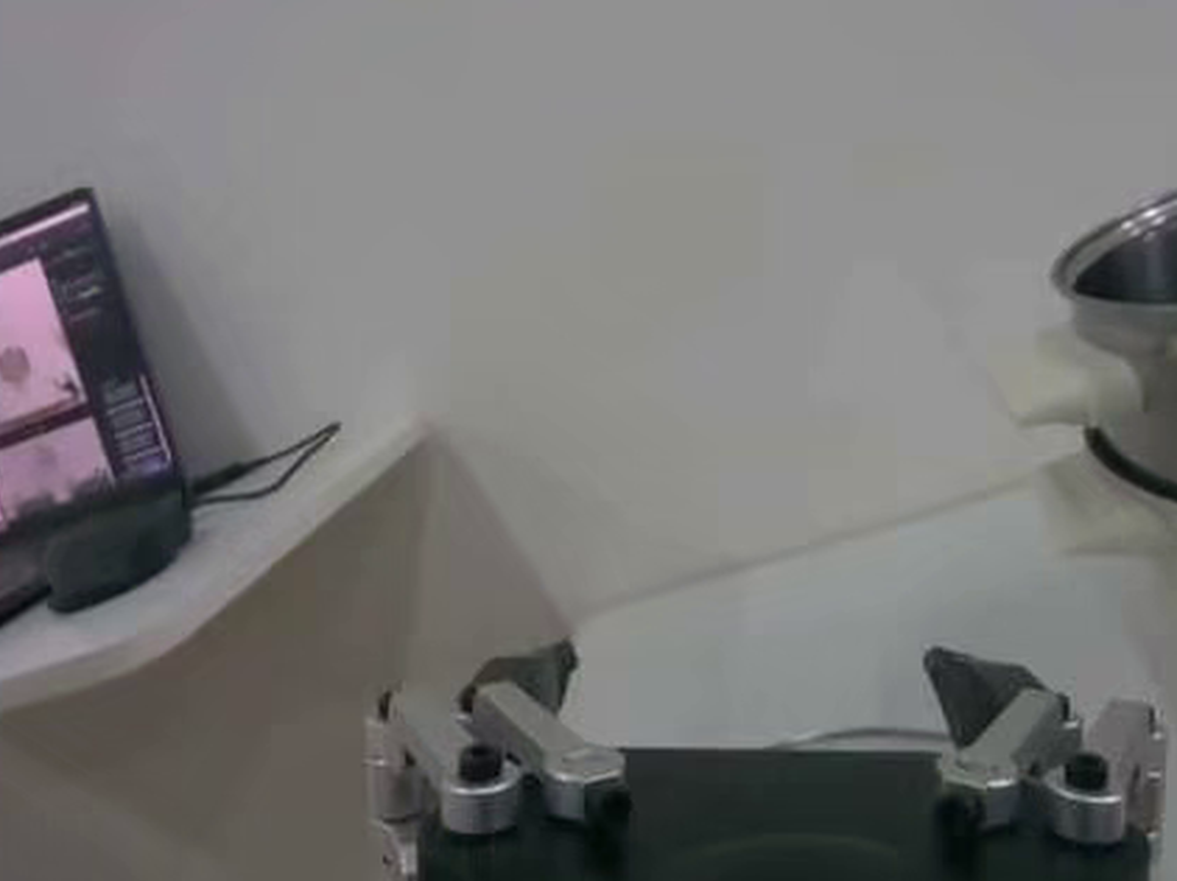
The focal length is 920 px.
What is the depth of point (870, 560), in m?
0.695
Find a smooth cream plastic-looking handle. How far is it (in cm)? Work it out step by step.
Pixel: (1069, 384)
Opposite edges: (1004, 397), (1124, 361)
Span in the image = sqrt((1124 - 1004)^2 + (397 - 361)^2) = 125 px
Real span: about 4.5 cm
Distance from the camera = focal length * real span / span in the image = 920 * 4.5 / 125 = 33.1 cm
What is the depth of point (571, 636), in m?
0.799
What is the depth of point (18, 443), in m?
0.743
